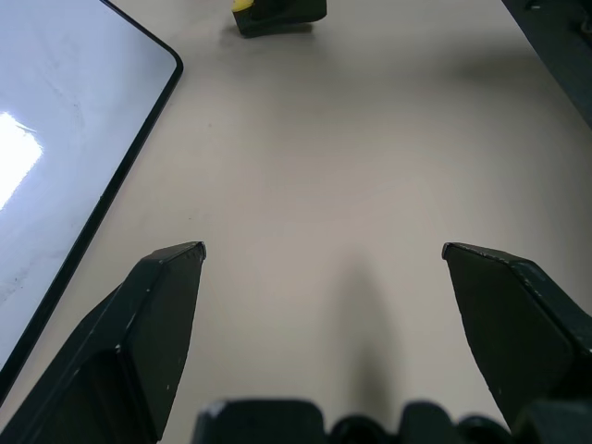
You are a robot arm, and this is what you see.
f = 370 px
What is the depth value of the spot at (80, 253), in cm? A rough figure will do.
About 15 centimeters
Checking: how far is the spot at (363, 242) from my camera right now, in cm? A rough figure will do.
About 16 centimeters
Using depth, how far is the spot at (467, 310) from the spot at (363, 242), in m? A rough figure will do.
About 0.07 meters
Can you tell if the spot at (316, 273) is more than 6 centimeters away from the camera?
Yes
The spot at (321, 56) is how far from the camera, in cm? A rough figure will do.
About 25 centimeters
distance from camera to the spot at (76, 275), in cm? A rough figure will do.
About 15 centimeters
